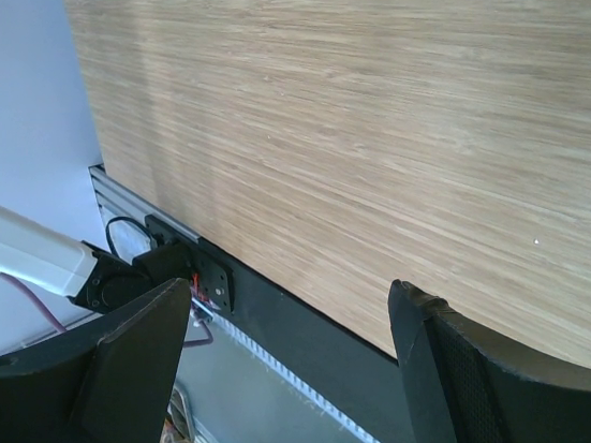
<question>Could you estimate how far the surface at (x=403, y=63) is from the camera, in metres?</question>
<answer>Estimated at 0.249 metres.</answer>
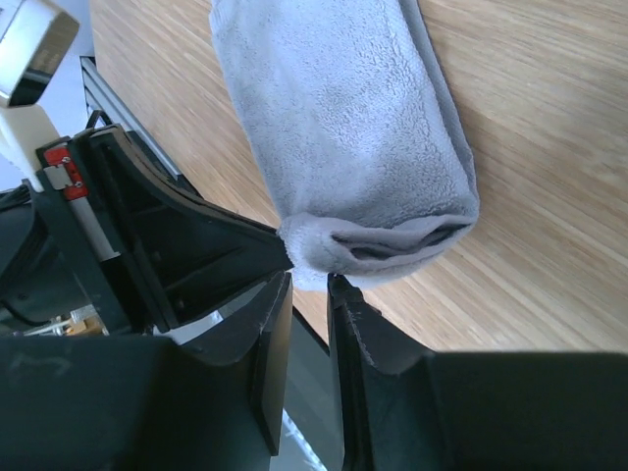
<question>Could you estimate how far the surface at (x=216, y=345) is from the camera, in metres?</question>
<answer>Estimated at 0.076 metres.</answer>
